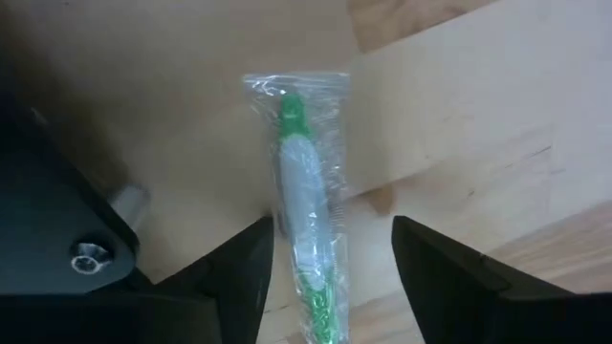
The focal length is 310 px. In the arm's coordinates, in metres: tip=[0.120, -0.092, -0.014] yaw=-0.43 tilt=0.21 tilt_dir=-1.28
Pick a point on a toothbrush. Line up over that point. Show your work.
Toothbrush: pixel (304, 197)
Where the gripper would land: (336, 228)
Gap right in the image ≈ -0.012 m
Gap up in the image ≈ 0.017 m
Image right, in the arm's axes = (cos(yaw), sin(yaw)) = (cos(-0.43), sin(-0.43)) = (0.909, -0.417)
Image up, in the arm's axes = (-sin(yaw), cos(yaw)) = (0.417, 0.909)
Move = gap right × image right + gap up × image up = -0.012 × (0.909, -0.417) + 0.017 × (0.417, 0.909) = (-0.004, 0.020) m
Goal = tip + move = (0.120, -0.092) + (-0.004, 0.020) = (0.116, -0.072) m
Length of the move = √((-0.004)² + 0.020²) = 0.02040 m
Lined up already (within 0.02 m)? 0.02040 ≥ 0.02, so no
